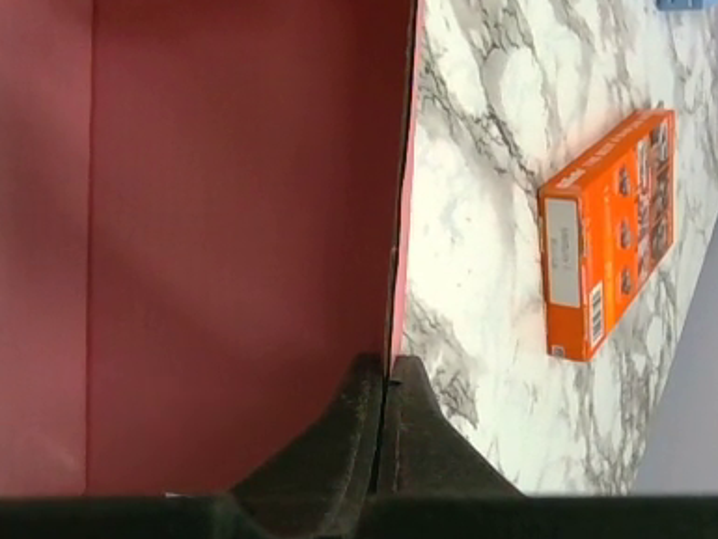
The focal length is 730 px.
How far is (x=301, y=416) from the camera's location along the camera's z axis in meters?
0.154

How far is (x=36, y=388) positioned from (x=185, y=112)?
6.7 centimetres

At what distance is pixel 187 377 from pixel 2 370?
0.036 m

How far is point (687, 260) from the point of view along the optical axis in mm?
657

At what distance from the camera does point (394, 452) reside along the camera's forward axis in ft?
0.308

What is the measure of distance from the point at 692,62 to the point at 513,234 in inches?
13.90

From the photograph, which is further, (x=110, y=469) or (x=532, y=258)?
(x=532, y=258)

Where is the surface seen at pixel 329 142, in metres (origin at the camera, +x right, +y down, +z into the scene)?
(-0.006, -0.025, 0.146)

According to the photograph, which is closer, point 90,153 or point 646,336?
point 90,153

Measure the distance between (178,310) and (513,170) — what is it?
0.730ft

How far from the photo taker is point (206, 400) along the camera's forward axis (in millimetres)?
161

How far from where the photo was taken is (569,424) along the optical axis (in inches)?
17.70

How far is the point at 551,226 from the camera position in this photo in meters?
0.371

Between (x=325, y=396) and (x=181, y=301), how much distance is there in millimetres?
38

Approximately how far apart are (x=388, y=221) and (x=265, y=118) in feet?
0.109

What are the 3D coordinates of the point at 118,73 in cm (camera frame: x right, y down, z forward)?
(-5.1, -4.2, 16.1)

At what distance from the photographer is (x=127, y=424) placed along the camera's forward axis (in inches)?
6.64

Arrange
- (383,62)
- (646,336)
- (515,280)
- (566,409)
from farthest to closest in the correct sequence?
(646,336), (566,409), (515,280), (383,62)

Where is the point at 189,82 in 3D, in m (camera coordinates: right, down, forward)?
(-0.035, -0.039, 0.155)

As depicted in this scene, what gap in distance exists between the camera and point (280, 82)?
14.9cm

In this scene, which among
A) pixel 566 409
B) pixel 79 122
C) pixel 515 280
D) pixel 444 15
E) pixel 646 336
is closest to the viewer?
pixel 79 122

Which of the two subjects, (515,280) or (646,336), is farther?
(646,336)

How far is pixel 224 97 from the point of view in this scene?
153 millimetres
